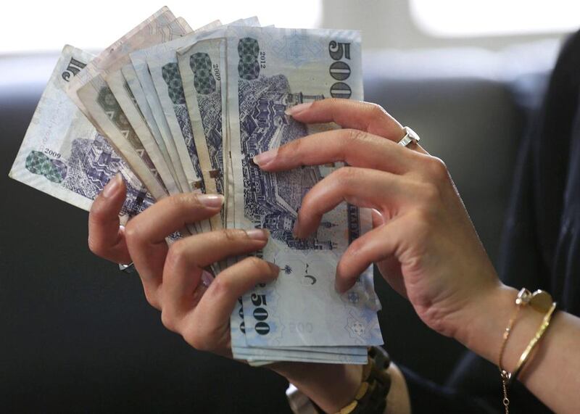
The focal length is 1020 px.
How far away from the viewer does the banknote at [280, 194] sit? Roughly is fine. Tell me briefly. About 52 cm from the camera.
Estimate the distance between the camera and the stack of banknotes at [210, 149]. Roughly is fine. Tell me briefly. Close to 53 cm.
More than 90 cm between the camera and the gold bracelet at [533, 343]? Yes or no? no
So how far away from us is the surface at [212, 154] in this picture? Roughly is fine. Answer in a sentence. The depth is 53 cm.
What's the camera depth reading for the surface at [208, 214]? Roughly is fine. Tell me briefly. Around 50 cm.
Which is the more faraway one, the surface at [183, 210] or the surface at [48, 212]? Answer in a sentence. It would be the surface at [48, 212].
